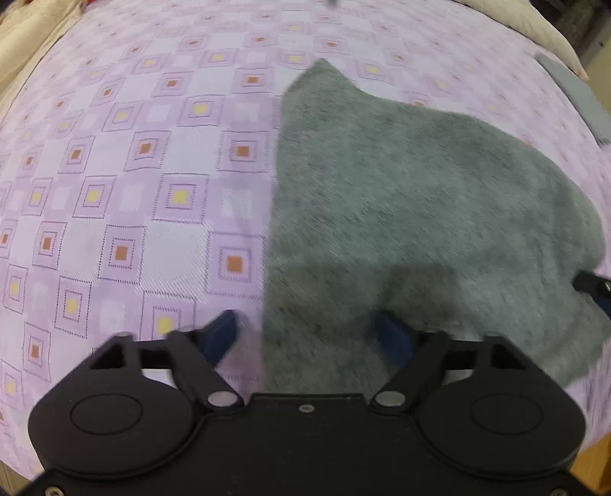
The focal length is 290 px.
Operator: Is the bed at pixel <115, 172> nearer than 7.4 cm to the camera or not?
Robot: No.
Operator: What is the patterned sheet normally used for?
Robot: Covering a bed
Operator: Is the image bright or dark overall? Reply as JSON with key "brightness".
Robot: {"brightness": "bright"}
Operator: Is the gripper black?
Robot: Yes, mostly black
